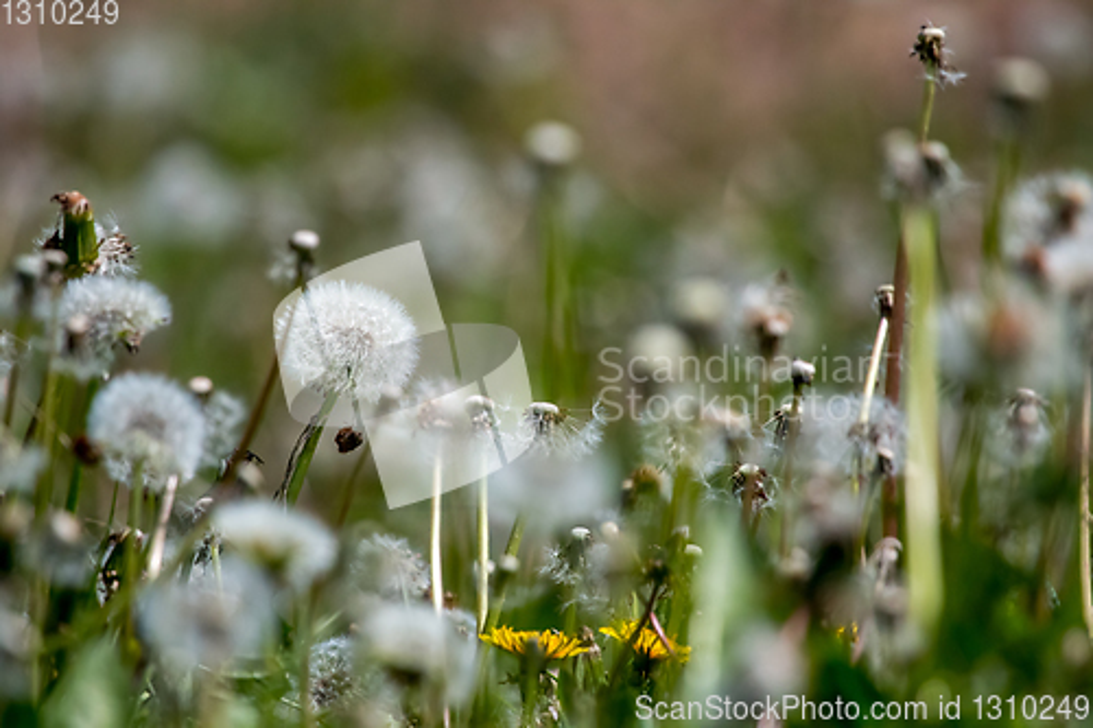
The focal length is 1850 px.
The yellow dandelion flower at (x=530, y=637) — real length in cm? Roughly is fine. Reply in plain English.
The object referred to as the yellow dandelion flower at (x=530, y=637) is roughly 3 centimetres long.
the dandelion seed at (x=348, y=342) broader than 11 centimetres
no
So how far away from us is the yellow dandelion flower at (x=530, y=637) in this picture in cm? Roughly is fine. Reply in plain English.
From the lens, the yellow dandelion flower at (x=530, y=637) is about 56 centimetres away.
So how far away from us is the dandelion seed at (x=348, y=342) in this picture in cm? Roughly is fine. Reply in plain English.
The estimated depth of the dandelion seed at (x=348, y=342) from the camera is 60 centimetres.
